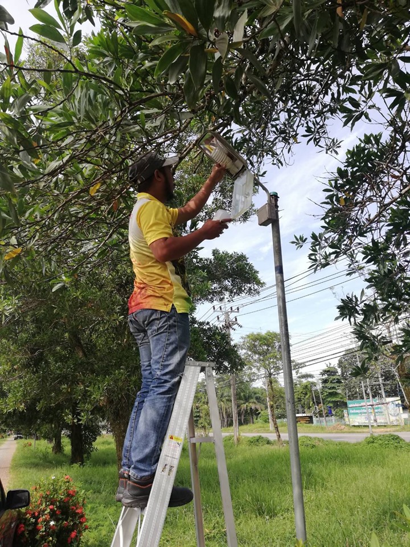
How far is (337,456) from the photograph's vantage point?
11.5m

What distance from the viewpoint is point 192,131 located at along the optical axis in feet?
11.6

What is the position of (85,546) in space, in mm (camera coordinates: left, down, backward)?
(1668, 3819, -5758)

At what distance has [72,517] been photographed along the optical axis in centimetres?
549

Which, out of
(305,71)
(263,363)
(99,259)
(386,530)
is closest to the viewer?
(305,71)

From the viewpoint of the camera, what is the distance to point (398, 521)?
179 inches

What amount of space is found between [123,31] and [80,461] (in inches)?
649

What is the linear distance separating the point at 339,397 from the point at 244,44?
58.5m

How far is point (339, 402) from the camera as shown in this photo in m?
54.8

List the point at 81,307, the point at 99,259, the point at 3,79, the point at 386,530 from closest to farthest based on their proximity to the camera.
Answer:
the point at 3,79
the point at 99,259
the point at 386,530
the point at 81,307

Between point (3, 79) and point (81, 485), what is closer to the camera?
point (3, 79)

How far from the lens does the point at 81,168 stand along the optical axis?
2.71 metres

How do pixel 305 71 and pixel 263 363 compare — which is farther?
pixel 263 363

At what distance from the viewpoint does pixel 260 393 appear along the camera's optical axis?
52.9 meters

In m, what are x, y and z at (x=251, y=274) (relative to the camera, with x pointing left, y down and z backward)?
(-1.42, 0.04, -12.41)

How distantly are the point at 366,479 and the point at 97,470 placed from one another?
924cm

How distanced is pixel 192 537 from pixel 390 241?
4.33 meters

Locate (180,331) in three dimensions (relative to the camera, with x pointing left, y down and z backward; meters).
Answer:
(0.11, 0.27, -1.94)

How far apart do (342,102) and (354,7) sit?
1.68 metres

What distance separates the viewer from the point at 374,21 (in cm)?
190

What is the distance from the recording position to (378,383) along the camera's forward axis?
39188 mm

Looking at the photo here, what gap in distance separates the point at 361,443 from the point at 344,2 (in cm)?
1976

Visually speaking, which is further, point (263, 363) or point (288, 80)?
point (263, 363)
